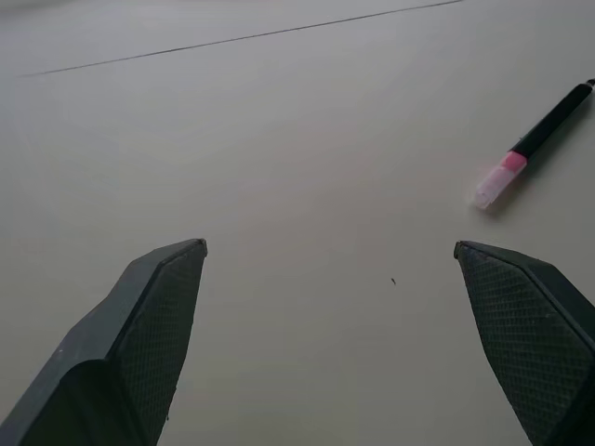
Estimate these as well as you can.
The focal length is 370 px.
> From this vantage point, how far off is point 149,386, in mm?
64 mm
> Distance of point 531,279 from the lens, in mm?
70 mm
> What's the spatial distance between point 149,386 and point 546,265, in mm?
80 mm
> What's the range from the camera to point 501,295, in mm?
81 mm
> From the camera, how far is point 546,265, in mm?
75 mm
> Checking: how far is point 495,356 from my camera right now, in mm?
85 mm
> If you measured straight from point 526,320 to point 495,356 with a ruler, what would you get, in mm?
20 mm
